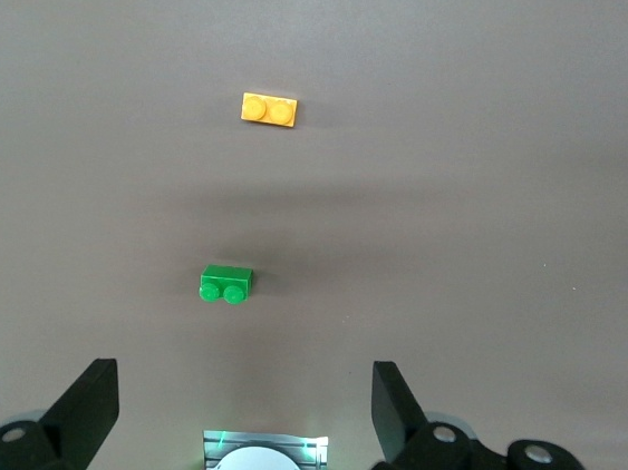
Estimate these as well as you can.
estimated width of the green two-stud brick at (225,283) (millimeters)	67
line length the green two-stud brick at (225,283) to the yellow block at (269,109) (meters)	0.229
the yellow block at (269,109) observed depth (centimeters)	49.7
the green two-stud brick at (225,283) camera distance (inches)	22.2
